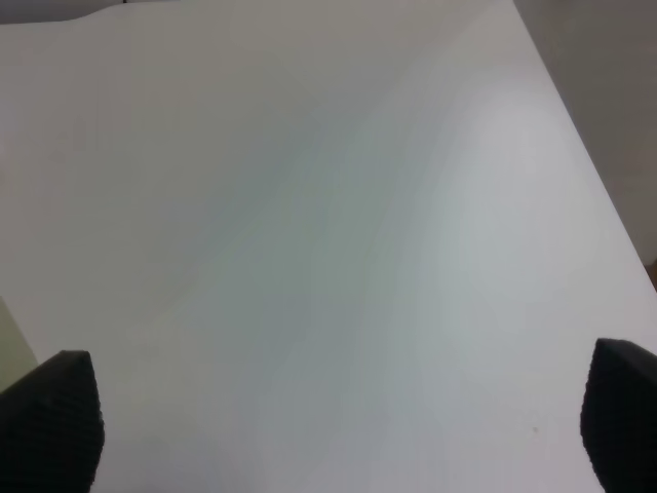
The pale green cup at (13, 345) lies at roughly 337mm from the camera.
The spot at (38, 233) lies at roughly 398mm from the camera.
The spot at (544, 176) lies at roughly 459mm from the camera.
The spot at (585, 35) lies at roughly 754mm from the camera.
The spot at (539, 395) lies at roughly 347mm from the camera.
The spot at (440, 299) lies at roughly 385mm from the camera.
